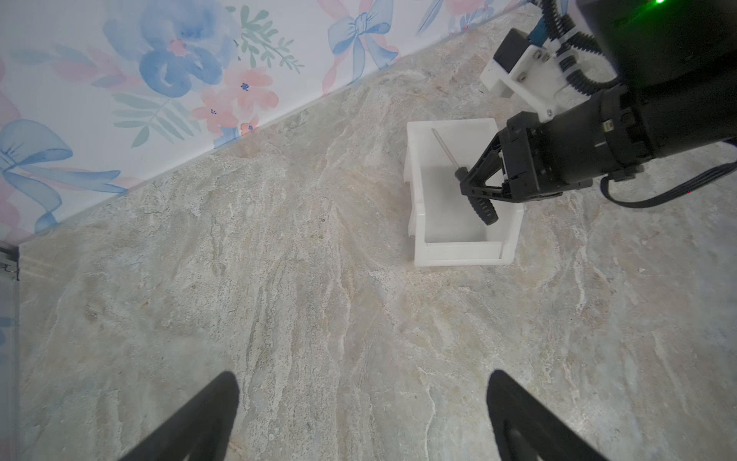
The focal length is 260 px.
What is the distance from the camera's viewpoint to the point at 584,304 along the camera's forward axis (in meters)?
0.309

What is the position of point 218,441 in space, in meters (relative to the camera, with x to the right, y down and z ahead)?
(-0.046, 0.063, 0.082)

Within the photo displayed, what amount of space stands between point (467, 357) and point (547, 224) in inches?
8.04

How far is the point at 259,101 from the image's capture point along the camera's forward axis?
0.449m

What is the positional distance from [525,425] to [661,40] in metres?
0.199

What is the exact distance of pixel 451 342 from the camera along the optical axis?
301 mm

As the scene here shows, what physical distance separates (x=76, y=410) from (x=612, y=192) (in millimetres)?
725

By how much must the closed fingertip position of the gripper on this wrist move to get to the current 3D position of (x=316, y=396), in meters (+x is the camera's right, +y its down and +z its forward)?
(-0.053, 0.121, 0.190)

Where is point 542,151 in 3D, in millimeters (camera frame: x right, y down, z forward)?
(156, -65, 225)

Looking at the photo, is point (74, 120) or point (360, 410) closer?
point (360, 410)

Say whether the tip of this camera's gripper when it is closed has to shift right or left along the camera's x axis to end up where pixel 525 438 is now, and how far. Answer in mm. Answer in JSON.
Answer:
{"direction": "right", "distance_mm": 46}

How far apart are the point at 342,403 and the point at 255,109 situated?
1.463 feet

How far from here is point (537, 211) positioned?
0.361 meters

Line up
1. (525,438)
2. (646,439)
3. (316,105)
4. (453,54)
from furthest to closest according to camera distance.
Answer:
(453,54)
(316,105)
(646,439)
(525,438)

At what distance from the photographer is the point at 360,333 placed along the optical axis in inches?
12.19

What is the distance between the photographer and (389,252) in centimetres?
35.0

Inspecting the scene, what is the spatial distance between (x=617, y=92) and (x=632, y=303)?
0.837ft

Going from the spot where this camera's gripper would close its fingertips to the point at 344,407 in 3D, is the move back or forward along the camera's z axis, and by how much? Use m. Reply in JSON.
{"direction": "forward", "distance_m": 0.184}

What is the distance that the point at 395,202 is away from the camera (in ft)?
1.252

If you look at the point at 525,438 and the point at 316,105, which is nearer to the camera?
the point at 525,438

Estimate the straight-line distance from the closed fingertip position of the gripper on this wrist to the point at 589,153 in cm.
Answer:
22.6

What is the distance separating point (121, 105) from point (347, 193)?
33.2 cm

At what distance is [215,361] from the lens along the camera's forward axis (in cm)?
30.5

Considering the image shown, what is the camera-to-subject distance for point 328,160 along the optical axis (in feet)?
1.386

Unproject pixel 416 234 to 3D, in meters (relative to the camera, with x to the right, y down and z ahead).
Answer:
(0.060, 0.003, 0.299)

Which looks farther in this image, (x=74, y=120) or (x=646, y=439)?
(x=74, y=120)

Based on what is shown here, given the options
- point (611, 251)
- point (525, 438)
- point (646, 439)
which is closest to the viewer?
point (525, 438)
